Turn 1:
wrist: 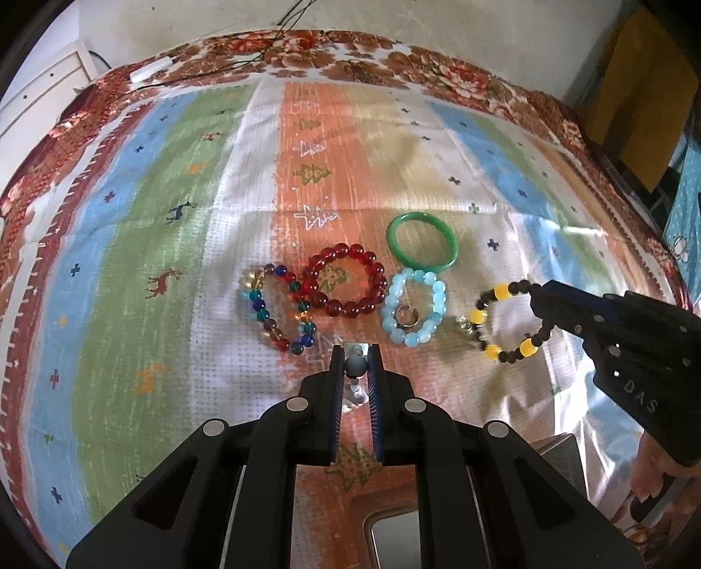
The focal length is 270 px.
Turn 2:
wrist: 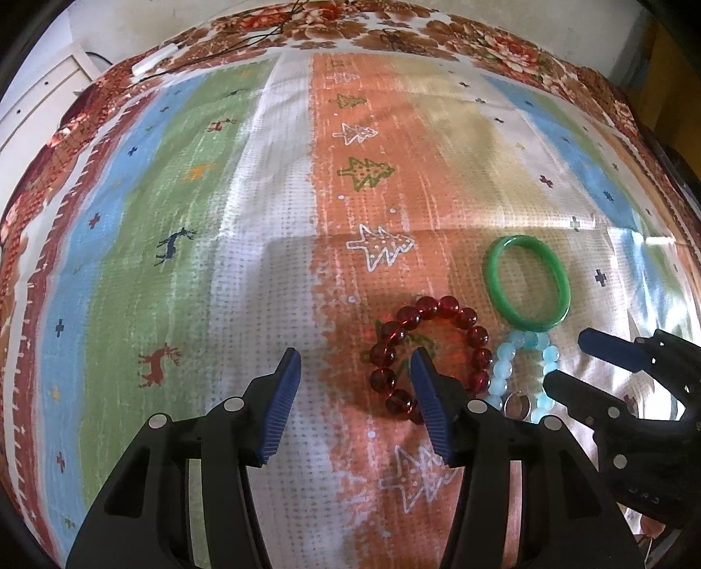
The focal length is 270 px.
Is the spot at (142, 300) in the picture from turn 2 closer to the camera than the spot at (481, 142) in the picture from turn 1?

yes

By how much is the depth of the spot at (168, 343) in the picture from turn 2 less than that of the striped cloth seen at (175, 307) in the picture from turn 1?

2.0 in

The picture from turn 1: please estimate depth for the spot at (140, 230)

8.0 in

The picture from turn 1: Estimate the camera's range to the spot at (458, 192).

12.2 in

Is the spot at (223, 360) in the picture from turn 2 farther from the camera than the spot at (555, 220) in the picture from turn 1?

no

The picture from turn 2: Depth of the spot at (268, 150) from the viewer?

7.9 in

